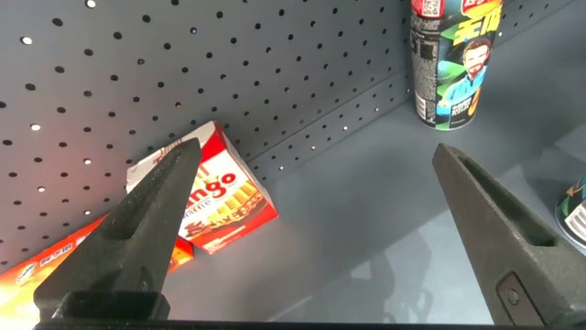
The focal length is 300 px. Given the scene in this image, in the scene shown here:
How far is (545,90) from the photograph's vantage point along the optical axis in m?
0.372

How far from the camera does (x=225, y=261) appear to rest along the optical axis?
0.366m

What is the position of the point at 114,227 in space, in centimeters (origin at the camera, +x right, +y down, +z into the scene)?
(-4.8, 1.6, 7.9)

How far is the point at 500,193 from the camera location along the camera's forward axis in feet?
0.294

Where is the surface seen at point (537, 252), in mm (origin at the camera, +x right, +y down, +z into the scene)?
(58, 20, 71)

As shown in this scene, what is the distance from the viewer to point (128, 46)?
0.234 meters

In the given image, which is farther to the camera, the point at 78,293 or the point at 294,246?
the point at 294,246

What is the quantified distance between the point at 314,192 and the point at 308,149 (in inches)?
2.29

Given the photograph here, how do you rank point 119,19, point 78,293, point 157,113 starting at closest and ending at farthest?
point 78,293 < point 119,19 < point 157,113

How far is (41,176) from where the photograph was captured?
270mm

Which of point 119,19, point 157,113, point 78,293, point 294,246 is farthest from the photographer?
point 294,246

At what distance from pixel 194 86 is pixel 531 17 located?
1.603 feet

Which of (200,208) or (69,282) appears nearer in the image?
(69,282)

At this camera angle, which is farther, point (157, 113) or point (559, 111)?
point (559, 111)

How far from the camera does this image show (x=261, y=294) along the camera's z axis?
327 millimetres

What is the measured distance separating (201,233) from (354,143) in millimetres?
227

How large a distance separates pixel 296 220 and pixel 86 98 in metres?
0.245

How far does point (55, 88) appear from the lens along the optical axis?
23.0cm

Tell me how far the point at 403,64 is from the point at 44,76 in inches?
14.29

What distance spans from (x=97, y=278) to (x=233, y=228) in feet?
0.972

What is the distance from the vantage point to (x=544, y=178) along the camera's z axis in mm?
310

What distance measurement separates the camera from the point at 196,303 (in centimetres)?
34.5

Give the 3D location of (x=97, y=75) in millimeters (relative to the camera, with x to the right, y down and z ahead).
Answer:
(-157, -74, 238)
